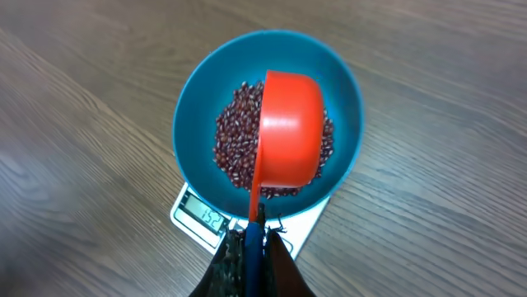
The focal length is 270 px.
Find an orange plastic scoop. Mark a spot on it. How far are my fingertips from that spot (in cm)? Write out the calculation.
Where the fingertips would meet: pixel (260, 245), depth ≈ 9.5 cm
Orange plastic scoop: pixel (291, 114), depth ≈ 12.0 cm
Forward = object depth − fingertip depth = 12.0 − 9.5 = 2.5 cm
Right of the fingertips ≈ 1.4 cm
Down from the fingertips ≈ -5.0 cm
Distance = √(forward² + right² + down²) = √(2.5² + 1.4² + (-5.0)²) = 5.8 cm
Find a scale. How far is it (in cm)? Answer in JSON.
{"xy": [196, 219], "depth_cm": 31.7}
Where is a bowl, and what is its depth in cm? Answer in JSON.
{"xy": [284, 50], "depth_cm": 25.7}
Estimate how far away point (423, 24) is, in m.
0.312
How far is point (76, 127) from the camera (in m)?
0.412
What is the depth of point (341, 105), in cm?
25.1
